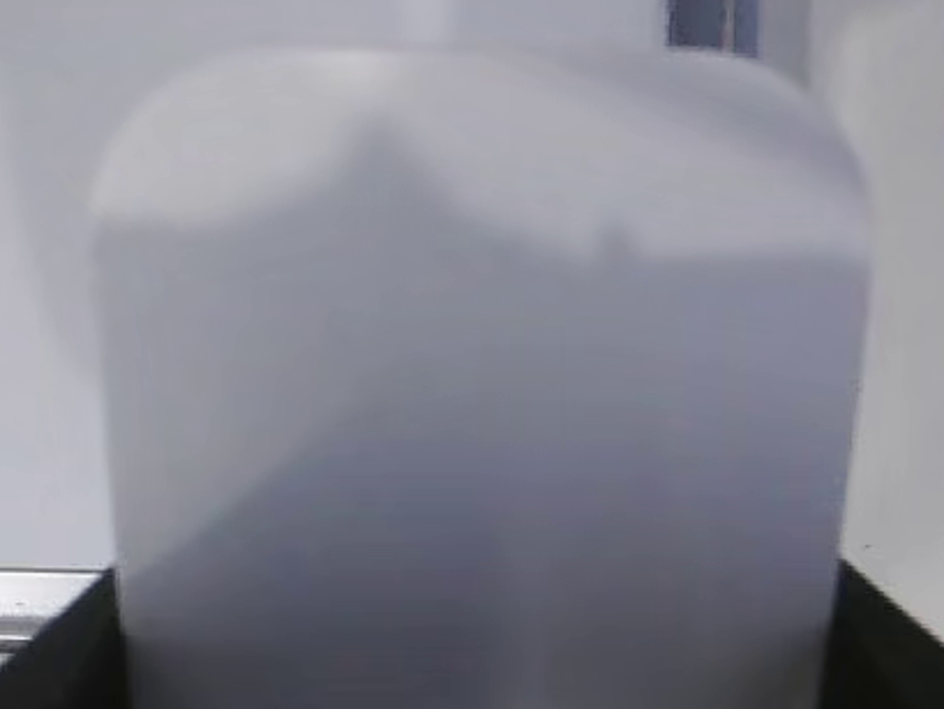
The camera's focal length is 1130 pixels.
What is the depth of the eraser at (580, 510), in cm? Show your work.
True size ~ 6.1 cm
Edges: (116, 510), (838, 510)
Apparent size = 838 - 116 = 722 px
Distance from the camera = focal length * true size / apparent size = 1130 * 6.1 / 722 = 9.5 cm
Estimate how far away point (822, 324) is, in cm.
9.4
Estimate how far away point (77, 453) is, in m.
0.256
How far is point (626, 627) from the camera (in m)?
0.098
